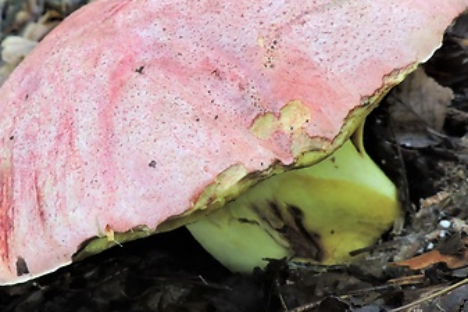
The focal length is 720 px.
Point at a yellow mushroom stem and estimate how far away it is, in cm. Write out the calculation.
Position in the image: (304, 212)
Edge pixels: (204, 246), (393, 185)
Size in the image = sqrt((393 - 204)**2 + (246 - 185)**2) = 199 px
True size ~ 5.6 cm
Depth = focal length * true size / size in the image = 720 * 5.6 / 199 = 20.3 cm
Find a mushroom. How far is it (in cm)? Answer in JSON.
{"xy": [204, 113], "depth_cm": 16.3}
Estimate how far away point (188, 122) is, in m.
0.162
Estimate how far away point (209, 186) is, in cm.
15.6
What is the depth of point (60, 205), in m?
0.167
